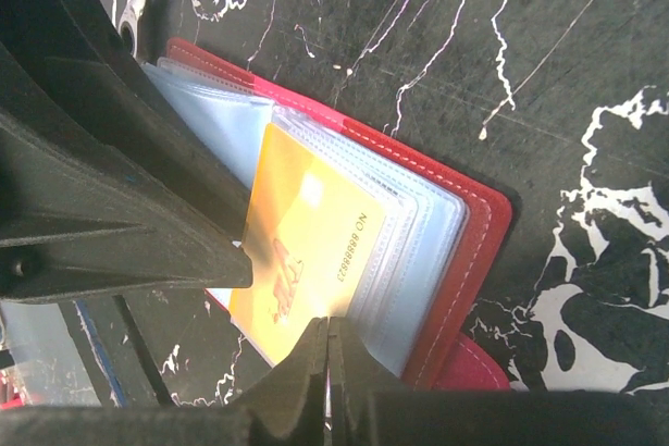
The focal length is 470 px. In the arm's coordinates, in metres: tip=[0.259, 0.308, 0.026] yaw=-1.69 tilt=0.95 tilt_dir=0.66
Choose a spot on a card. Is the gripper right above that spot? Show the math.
Card: at (313, 222)
Spot straight below the gripper: (361, 313)
Error right in the image ≈ -0.007 m
Error up in the image ≈ 0.032 m
Image right, in the arm's axes = (cos(yaw), sin(yaw)) = (cos(-1.69), sin(-1.69)) = (-0.119, -0.993)
Image up, in the arm's axes = (-sin(yaw), cos(yaw)) = (0.993, -0.119)
Move = error right × image right + error up × image up = -0.007 × (-0.119, -0.993) + 0.032 × (0.993, -0.119) = (0.033, 0.003) m
Goal = tip + move = (0.259, 0.308) + (0.033, 0.003) = (0.292, 0.311) m
Length of the move = √(0.033² + 0.003²) = 0.033 m
Lined up (within 0.02 m)? 0.033 ≥ 0.02, so no
